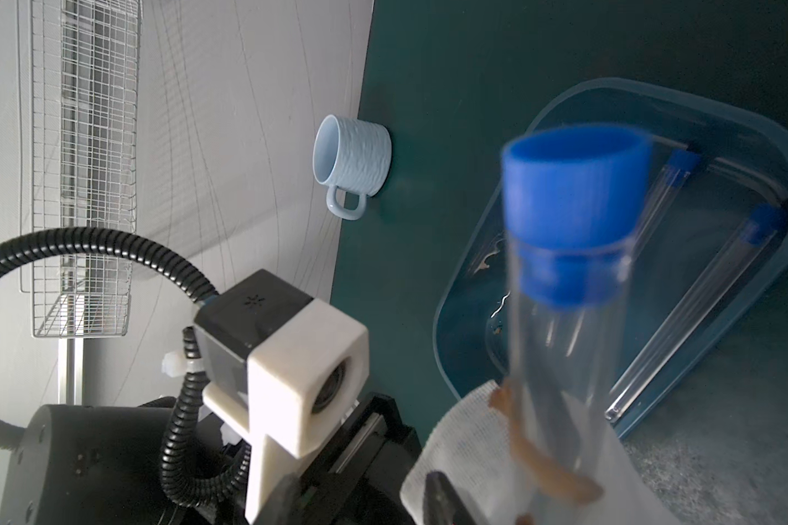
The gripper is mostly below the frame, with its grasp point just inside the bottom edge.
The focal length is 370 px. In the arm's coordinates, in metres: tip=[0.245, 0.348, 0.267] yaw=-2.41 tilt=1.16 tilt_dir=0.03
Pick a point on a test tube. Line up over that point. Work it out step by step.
Test tube: pixel (765, 221)
Where the gripper would land: (739, 418)
Offset right in the image ~ 0.025 m
Offset up in the image ~ 0.105 m
Image right, in the arm's axes = (cos(yaw), sin(yaw)) = (cos(-2.41), sin(-2.41)) = (-0.744, -0.668)
Image up, in the arm's axes = (-sin(yaw), cos(yaw)) = (0.668, -0.744)
Move = offset right * image right + offset up * image up = 0.025 * (-0.744, -0.668) + 0.105 * (0.668, -0.744) = (0.052, -0.095) m
New position = tip + move = (0.245, 0.348) + (0.052, -0.095) = (0.297, 0.253) m
Distance to move = sqrt(0.052**2 + (-0.095)**2) = 0.108 m
Already lined up (within 0.02 m)? 0.108 >= 0.02, so no
